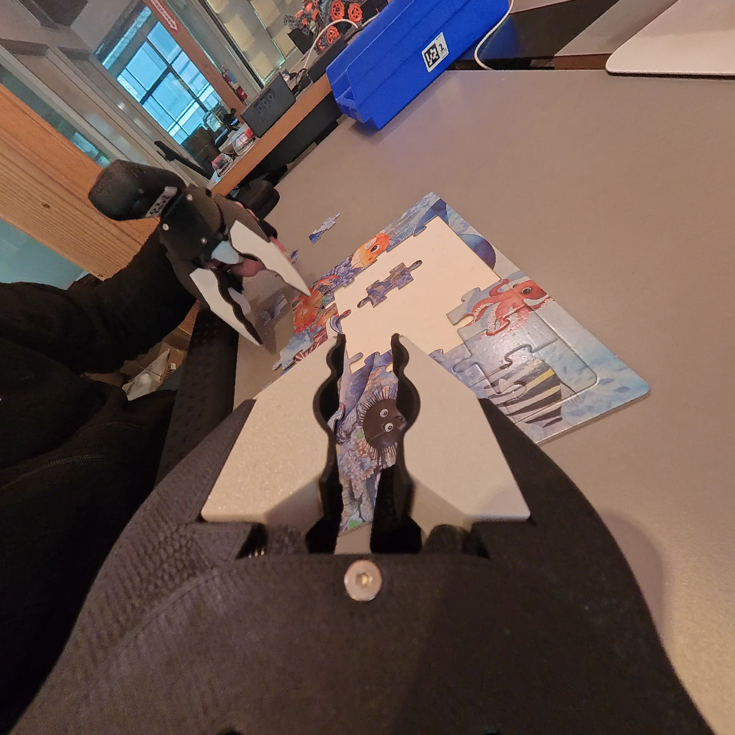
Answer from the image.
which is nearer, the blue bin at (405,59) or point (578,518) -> point (578,518)
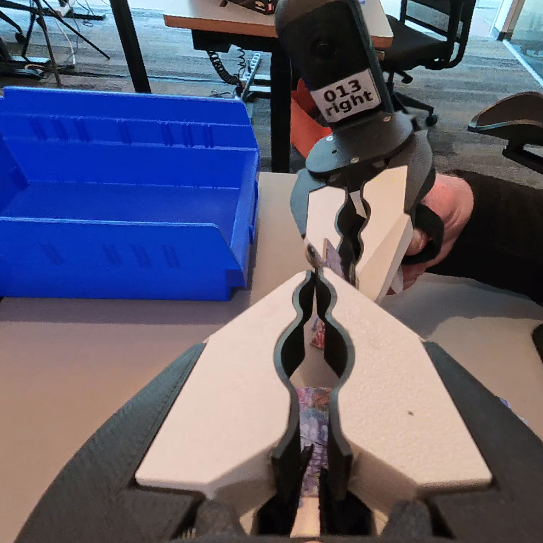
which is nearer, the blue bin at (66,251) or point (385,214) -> point (385,214)
